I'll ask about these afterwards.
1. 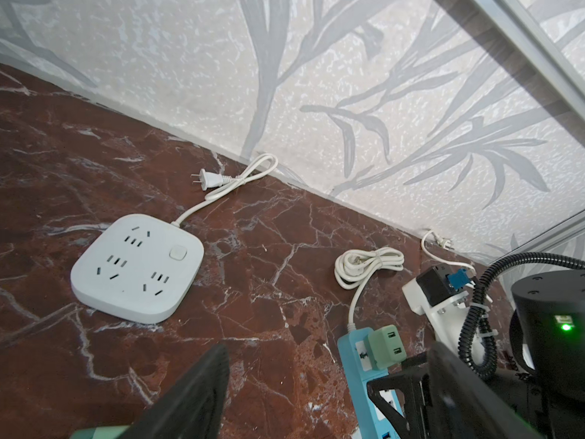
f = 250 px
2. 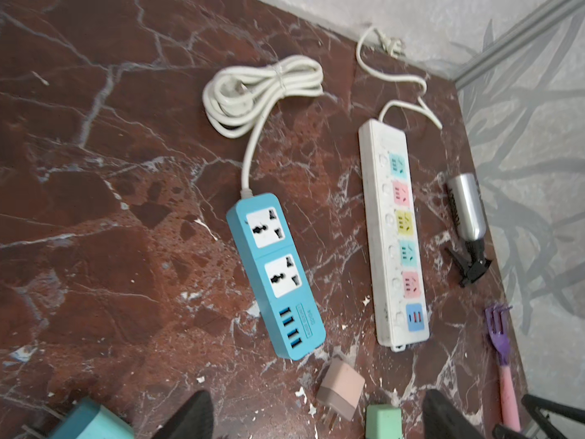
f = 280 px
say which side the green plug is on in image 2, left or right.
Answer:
Right
